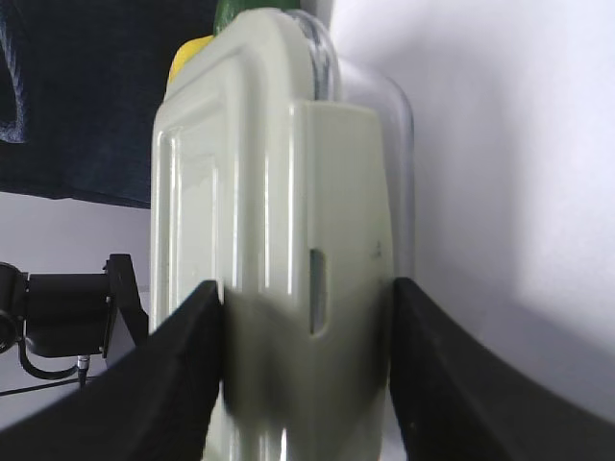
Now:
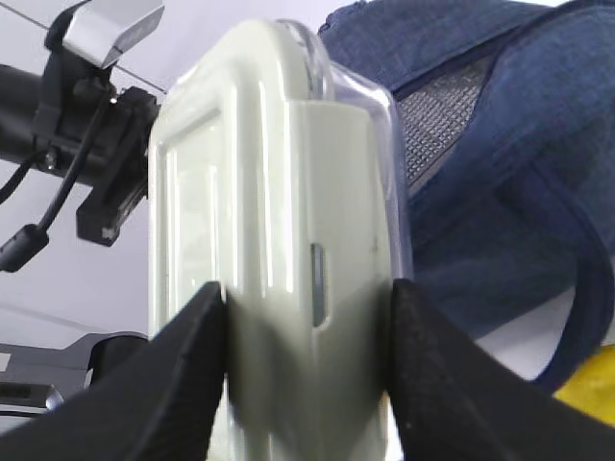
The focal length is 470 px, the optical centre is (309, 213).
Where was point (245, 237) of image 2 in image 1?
moved
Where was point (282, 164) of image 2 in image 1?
moved
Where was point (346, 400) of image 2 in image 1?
moved
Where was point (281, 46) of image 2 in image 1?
moved
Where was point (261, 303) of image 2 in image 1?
moved
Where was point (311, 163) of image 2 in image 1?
moved
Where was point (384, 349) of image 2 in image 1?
on the gripper
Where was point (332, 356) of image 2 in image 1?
moved
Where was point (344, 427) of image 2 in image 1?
moved
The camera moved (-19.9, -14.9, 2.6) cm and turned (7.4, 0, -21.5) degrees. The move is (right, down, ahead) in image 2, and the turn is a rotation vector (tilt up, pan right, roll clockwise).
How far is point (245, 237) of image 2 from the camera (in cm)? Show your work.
Match in image 1: it moved, so can't triangulate
Depth ≈ 10.0 cm
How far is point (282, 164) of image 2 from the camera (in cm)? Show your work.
Match in image 1: it moved, so can't triangulate
Depth ≈ 9.4 cm
